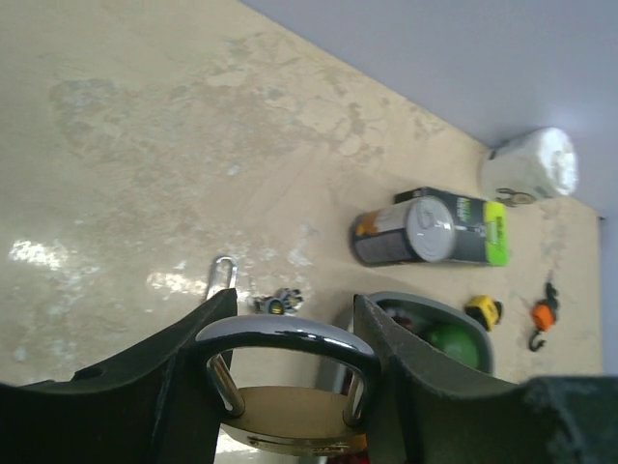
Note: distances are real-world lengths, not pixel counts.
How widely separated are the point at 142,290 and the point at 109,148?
0.454 ft

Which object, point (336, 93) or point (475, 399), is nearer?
point (475, 399)

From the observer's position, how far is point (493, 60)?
484 mm

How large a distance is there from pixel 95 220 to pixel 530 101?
0.586 metres

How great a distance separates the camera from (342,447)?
0.132m

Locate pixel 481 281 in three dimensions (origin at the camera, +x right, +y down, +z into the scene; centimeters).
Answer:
(27.3, 7.7, 61.5)

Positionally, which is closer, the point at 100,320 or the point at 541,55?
the point at 100,320

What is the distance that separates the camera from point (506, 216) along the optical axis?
2.218 ft

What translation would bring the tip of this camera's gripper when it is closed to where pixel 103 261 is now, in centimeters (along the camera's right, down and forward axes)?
(-18.4, 0.0, 19.2)

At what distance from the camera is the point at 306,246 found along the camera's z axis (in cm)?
45.3

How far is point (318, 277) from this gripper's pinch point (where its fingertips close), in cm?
30.9

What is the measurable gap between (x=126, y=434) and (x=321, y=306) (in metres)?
0.402

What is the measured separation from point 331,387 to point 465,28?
43.6 centimetres

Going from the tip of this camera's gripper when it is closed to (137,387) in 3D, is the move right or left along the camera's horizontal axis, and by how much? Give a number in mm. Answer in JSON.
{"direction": "left", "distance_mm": 21}

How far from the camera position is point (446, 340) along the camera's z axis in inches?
18.92

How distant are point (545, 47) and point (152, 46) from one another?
0.454 meters

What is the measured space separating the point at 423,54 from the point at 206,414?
0.515m

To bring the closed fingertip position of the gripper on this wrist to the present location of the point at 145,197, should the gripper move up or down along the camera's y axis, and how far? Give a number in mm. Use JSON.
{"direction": "up", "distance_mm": 61}

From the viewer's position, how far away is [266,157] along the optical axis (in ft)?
1.441

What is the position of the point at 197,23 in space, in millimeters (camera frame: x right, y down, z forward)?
(-131, -236, 416)

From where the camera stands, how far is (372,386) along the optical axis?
92mm

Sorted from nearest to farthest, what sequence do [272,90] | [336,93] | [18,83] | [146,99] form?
1. [18,83]
2. [146,99]
3. [272,90]
4. [336,93]

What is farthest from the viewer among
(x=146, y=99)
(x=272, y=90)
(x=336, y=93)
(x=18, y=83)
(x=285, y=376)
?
(x=336, y=93)

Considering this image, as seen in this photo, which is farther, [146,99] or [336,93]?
[336,93]

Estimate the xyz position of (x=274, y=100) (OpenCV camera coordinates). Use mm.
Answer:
(-49, -163, 455)

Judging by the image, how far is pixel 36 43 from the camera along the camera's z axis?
1.098ft

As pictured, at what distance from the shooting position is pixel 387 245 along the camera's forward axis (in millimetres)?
424
